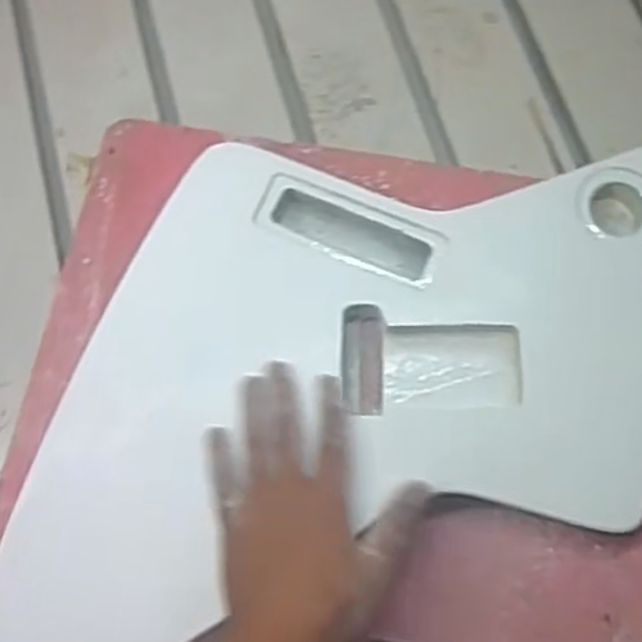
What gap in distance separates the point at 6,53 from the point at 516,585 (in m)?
0.586

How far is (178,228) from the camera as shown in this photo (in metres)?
0.596

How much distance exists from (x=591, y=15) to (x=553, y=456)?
0.369 m

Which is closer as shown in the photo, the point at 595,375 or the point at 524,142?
the point at 595,375

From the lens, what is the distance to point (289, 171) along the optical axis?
1.988ft

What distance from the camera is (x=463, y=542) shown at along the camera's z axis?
58.6cm

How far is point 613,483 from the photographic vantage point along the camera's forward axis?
55.4 cm

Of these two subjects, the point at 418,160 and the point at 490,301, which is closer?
the point at 490,301

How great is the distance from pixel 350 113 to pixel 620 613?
0.410m

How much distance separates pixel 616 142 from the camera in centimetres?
64.7

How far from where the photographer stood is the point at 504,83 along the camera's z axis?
0.666 meters

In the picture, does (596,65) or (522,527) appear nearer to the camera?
(522,527)

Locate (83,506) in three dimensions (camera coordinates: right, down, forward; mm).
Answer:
(-158, 120, 590)

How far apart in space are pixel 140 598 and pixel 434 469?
21.3 centimetres

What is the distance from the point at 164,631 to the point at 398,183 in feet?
1.164

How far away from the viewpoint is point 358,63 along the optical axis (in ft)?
2.219

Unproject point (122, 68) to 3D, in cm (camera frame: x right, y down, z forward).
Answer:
(-17.2, -21.9, 69.4)

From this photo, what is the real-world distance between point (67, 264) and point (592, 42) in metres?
0.464

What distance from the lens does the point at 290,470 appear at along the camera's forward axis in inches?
21.25

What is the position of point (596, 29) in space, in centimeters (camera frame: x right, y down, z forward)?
(23.4, -24.6, 66.3)

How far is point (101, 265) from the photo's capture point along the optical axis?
0.639m
